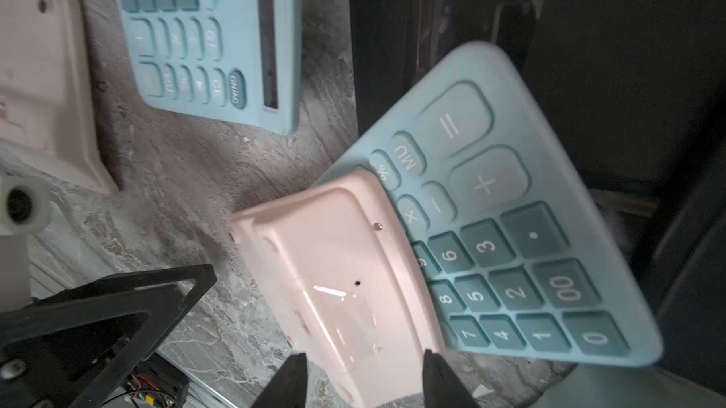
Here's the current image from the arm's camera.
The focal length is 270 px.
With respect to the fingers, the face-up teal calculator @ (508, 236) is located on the right.
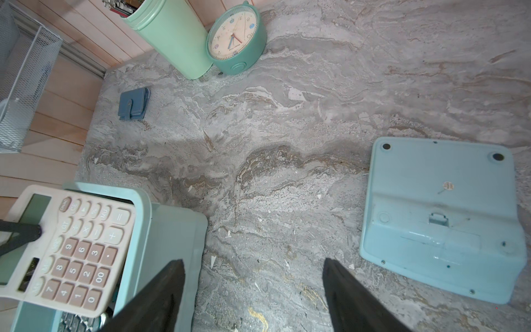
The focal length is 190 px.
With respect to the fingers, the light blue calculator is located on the right.
